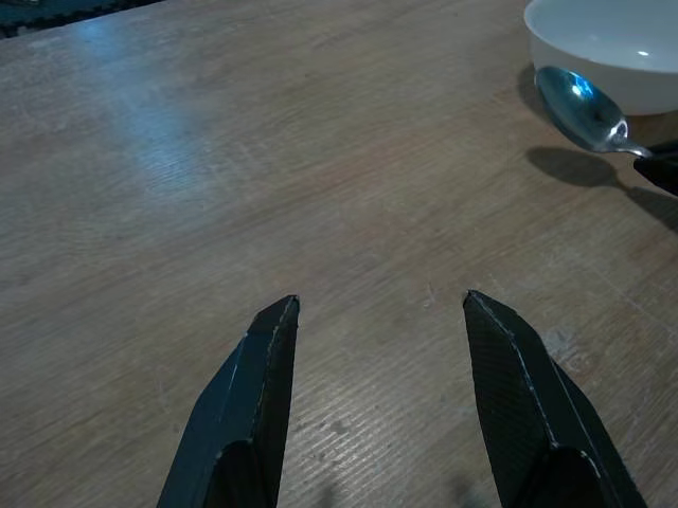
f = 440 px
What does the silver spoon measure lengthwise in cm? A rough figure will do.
7 cm
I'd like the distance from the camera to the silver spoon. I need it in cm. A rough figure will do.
25 cm
